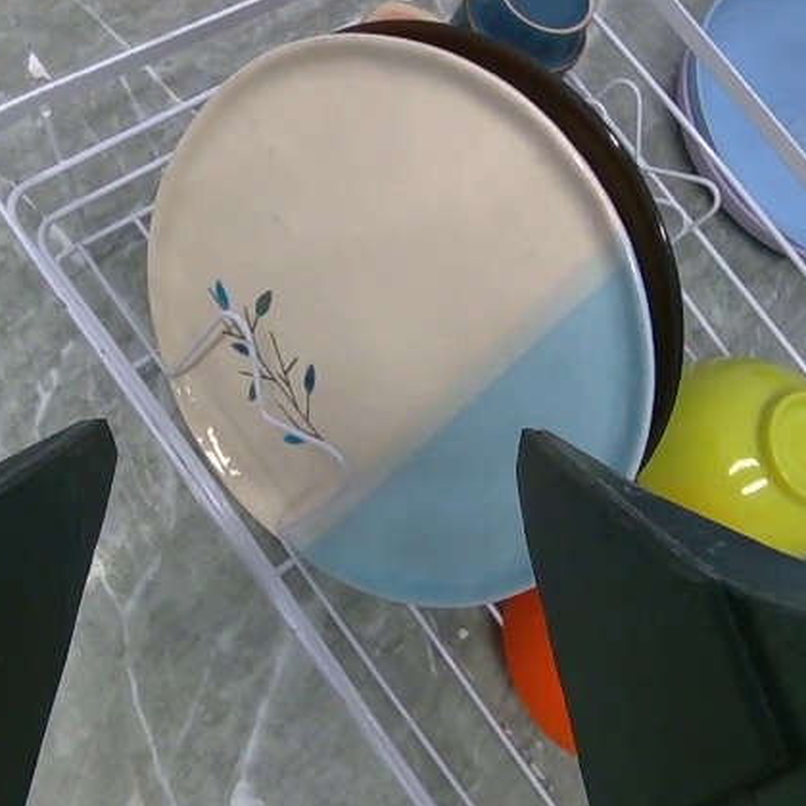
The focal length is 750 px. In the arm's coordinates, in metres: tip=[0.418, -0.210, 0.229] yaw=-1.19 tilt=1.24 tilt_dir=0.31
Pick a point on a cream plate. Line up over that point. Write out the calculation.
Cream plate: pixel (419, 252)
Where the gripper would land: (228, 545)
Gap right in the image ≈ 0.046 m
Gap up in the image ≈ 0.083 m
Image right, in the arm's axes = (cos(yaw), sin(yaw)) = (cos(-1.19), sin(-1.19)) = (0.372, -0.928)
Image up, in the arm's axes = (-sin(yaw), cos(yaw)) = (0.928, 0.372)
Move = gap right × image right + gap up × image up = 0.046 × (0.372, -0.928) + 0.083 × (0.928, 0.372) = (0.094, -0.012) m
Goal = tip + move = (0.418, -0.210) + (0.094, -0.012) = (0.512, -0.222) m
Distance to move = √(0.094² + (-0.012)²) = 0.095 m
Lined up before moving (within 0.02 m)? 0.095 ≥ 0.02, so no
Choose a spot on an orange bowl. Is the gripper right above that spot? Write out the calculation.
Orange bowl: pixel (526, 636)
Where the gripper would land: (228, 545)
Gap right in the image ≈ 0.129 m
Gap up in the image ≈ -0.036 m
Image right, in the arm's axes = (cos(yaw), sin(yaw)) = (cos(-1.19), sin(-1.19)) = (0.372, -0.928)
Image up, in the arm's axes = (-sin(yaw), cos(yaw)) = (0.928, 0.372)
Move = gap right × image right + gap up × image up = 0.129 × (0.372, -0.928) + (-0.036) × (0.928, 0.372) = (0.015, -0.133) m
Goal = tip + move = (0.418, -0.210) + (0.015, -0.133) = (0.433, -0.343) m
Distance to move = √(0.015² + (-0.133)²) = 0.134 m
Lined up (within 0.02 m)? 0.134 ≥ 0.02, so no
